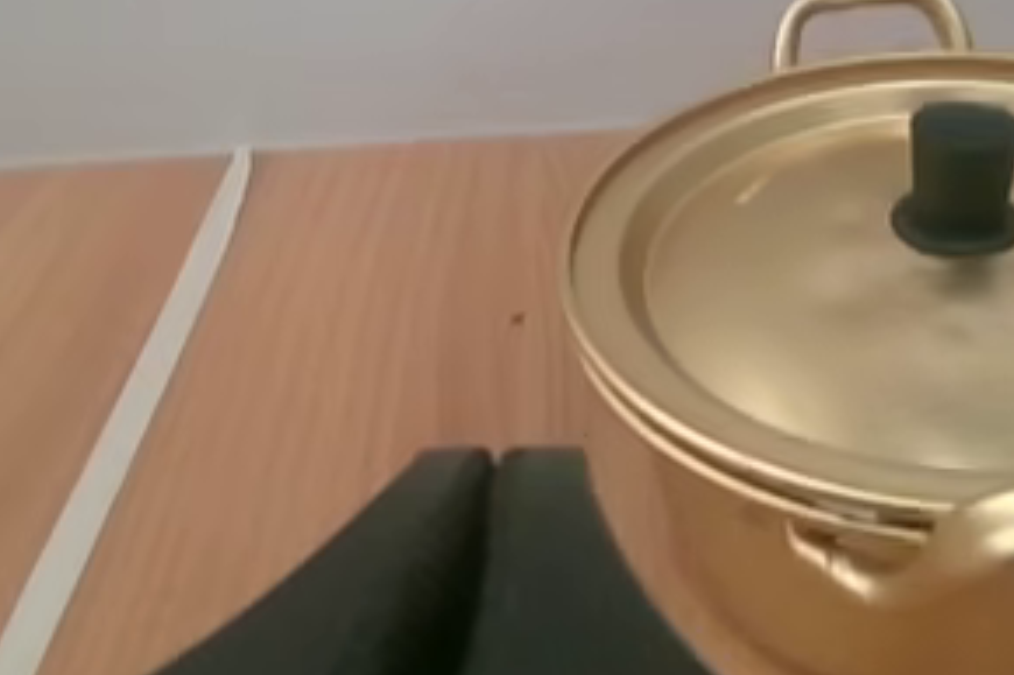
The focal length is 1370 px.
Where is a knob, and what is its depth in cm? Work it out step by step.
Position in the image: (959, 176)
Edges: (959, 103), (959, 257)
Apparent span = 257 - 103 = 154 px
True span ≈ 3.2 cm
Depth = focal length × true span / apparent span = 1370 × 3.2 / 154 = 28.5 cm
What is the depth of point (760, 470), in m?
0.237
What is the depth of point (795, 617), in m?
0.267
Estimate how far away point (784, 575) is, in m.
0.258
